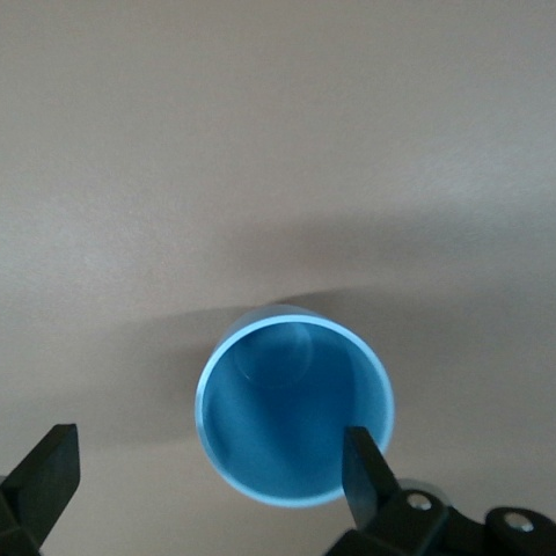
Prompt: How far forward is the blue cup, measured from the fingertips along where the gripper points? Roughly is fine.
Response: The blue cup: 117 mm.

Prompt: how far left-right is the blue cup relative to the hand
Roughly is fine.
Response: 42 mm to the right.

